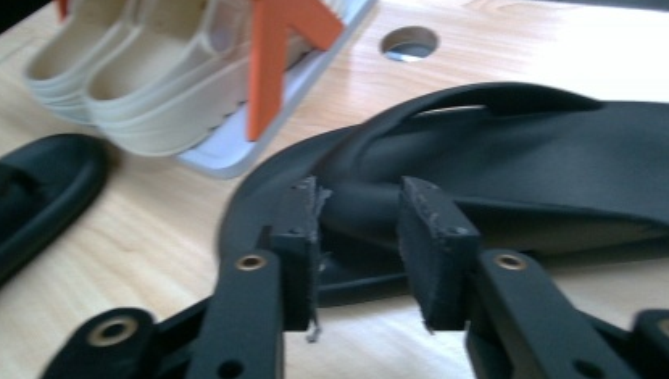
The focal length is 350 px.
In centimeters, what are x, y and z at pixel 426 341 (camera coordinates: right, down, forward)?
(4.4, 7.3, 16.9)

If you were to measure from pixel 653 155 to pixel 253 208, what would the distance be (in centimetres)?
20.8

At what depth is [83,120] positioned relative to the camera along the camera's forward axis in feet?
0.945

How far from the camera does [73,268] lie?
0.234m

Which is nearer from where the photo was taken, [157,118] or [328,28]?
[157,118]

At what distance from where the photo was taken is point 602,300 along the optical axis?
0.166m

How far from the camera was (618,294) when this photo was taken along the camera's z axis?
166mm

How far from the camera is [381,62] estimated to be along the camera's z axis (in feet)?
0.965

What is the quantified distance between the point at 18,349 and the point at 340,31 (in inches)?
12.67

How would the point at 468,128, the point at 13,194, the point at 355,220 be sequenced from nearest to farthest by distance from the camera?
the point at 355,220, the point at 468,128, the point at 13,194

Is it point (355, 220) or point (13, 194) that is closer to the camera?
point (355, 220)

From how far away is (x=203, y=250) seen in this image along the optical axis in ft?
0.729

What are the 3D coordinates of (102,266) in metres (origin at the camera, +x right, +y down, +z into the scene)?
(-0.155, 0.052, 0.230)

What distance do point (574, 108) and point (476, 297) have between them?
175 mm

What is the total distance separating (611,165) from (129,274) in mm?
282

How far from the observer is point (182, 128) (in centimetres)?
24.6

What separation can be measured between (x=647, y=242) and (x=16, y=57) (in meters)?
0.637

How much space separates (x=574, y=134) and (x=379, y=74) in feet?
0.489

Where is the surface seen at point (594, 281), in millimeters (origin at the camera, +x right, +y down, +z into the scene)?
(127, 45, 171)

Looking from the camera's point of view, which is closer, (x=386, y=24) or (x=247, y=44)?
(x=247, y=44)

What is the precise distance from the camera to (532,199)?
174 millimetres

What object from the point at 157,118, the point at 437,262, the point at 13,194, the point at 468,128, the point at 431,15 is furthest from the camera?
the point at 431,15

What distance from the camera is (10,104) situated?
375 mm
